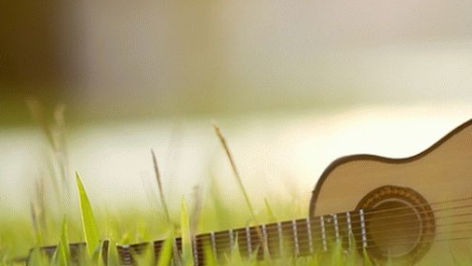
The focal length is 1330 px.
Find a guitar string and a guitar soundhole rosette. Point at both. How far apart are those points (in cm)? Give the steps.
Guitar string: at (311, 243), depth ≈ 48.3 cm
Guitar soundhole rosette: at (397, 225), depth ≈ 48.1 cm
Difference in the image plane ≈ 3.2 cm
Depth difference = 48.3 - 48.1 = 0.2 cm
Total distance = √(difference in the image plane² + depth difference²) = √(3.2² + 0.2²) = 3.2 cm
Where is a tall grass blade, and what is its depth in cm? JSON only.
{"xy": [234, 168], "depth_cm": 48.7}
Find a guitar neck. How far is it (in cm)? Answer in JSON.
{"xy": [262, 239], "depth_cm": 48.5}
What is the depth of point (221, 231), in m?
0.49
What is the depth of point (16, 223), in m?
0.49
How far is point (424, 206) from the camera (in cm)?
47.9
